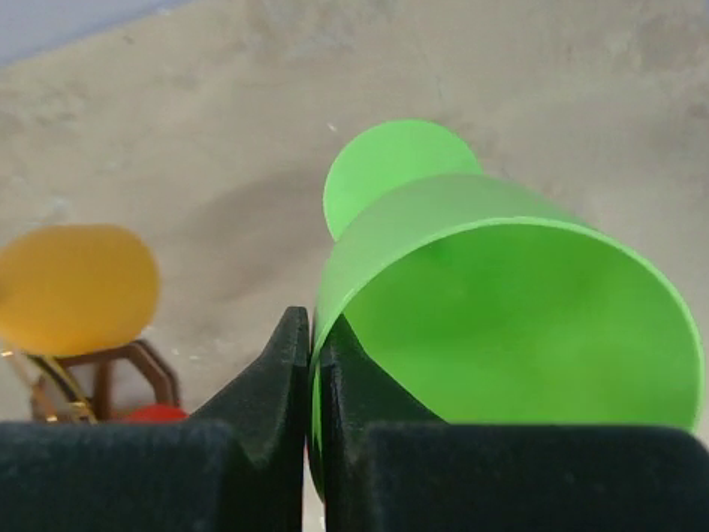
[request] which one is more distant the spot at column 514, row 293 or the spot at column 461, row 197
[reply] the spot at column 514, row 293
[request] which one is more distant the spot at column 289, row 71 or the spot at column 425, row 352
[reply] the spot at column 289, row 71
[request] which one is more distant the spot at column 280, row 197 or the spot at column 347, row 424
[reply] the spot at column 280, row 197
[request] So how far away from us is the spot at column 105, row 233 in this picture?
[reply] approx. 35.4 centimetres
[request] If I drew a straight line from the spot at column 105, row 233 to the spot at column 280, row 197, how long would it be?
[reply] approx. 16.4 centimetres
[request] Can you measure the spot at column 514, row 293 to the spot at column 461, row 197?
[reply] approx. 5.9 centimetres
[request] Estimate how far the spot at column 425, row 352 lies from the spot at column 289, row 71 in the physical scene.
[reply] approx. 36.4 centimetres
